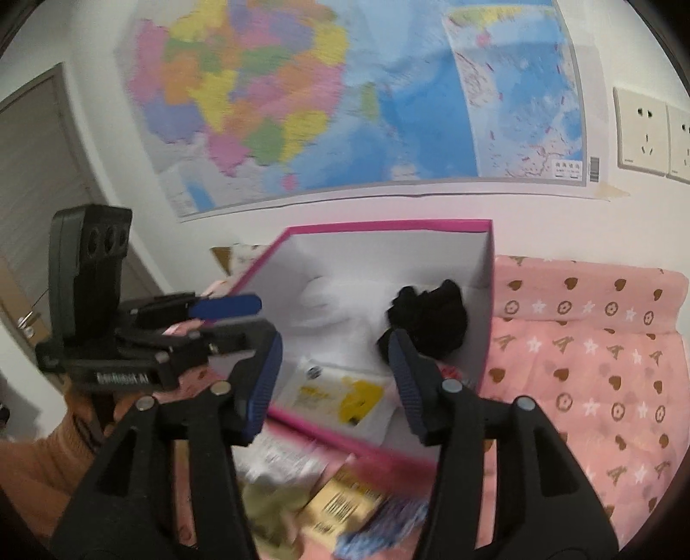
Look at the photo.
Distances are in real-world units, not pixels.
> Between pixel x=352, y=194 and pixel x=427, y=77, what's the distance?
Roughly 189 millimetres.
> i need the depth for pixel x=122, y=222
151 millimetres from the camera.
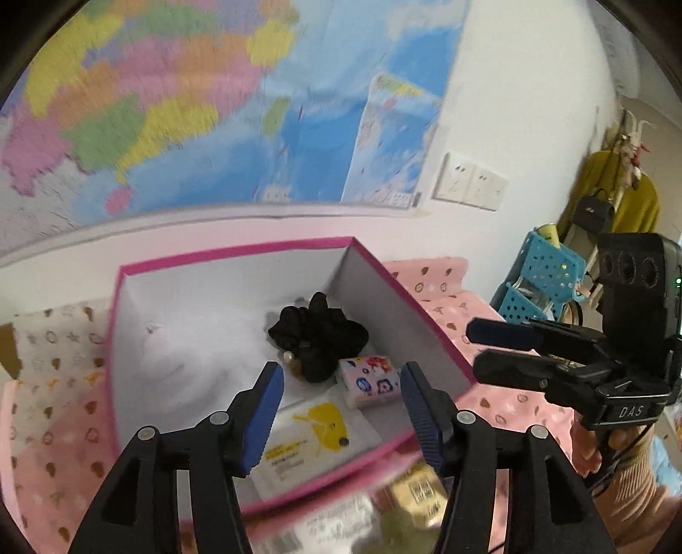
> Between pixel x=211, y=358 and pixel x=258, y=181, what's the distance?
Roughly 209 millimetres.
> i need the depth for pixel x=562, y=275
634 millimetres from the camera.
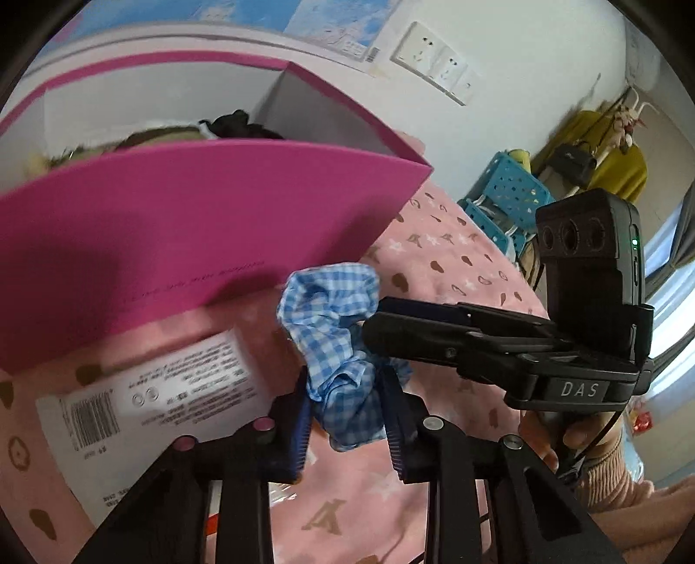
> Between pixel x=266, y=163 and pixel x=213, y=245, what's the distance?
Roughly 45 millimetres.
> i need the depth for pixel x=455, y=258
319 millimetres from the camera.
